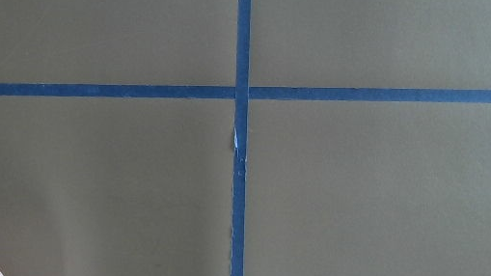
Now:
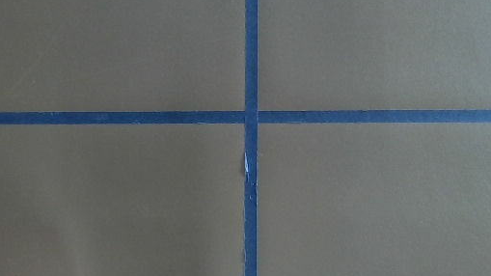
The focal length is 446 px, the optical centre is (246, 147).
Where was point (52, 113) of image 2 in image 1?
[44, 85]
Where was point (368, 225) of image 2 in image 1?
[356, 203]
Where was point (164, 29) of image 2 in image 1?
[157, 2]
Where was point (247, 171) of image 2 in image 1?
[236, 147]
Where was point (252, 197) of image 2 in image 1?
[241, 173]
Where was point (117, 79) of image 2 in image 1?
[109, 52]
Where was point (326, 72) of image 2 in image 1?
[319, 49]
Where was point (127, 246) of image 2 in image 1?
[116, 219]
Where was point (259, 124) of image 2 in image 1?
[250, 100]
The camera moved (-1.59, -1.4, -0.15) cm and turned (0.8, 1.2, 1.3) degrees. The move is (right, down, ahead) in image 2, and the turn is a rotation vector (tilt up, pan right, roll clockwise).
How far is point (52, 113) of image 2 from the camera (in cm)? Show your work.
In image 1: (44, 85)
Lens distortion: small
Without the rotation = (44, 85) rotated by (-0.8, -1.2, -1.3) degrees = (32, 95)
Disparity in x = 32 − 52 = -20 px
Pixels from centre = 32 − 246 = -214 px
Depth = (focal length × move right − pixels from centre × move ahead) ÷ disparity = (446 × (-1.59) − (-214) × (-0.15)) ÷ (-20) = (-709.14 − 32.1) ÷ (-20) = -741.24 ÷ (-20) = 37.1 cm
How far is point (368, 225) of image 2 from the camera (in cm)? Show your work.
In image 1: (356, 203)
Lens distortion: small
Without the rotation = (356, 203) rotated by (-0.8, -1.2, -1.3) degrees = (348, 207)
Disparity in x = 348 − 368 = -20 px
Pixels from centre = 348 − 246 = 102 px
Depth = (focal length × move right − pixels from centre × move ahead) ÷ disparity = (446 × (-1.59) − 102 × (-0.15)) ÷ (-20) = (-709.14 − (-15.3)) ÷ (-20) = -693.84 ÷ (-20) = 34.7 cm
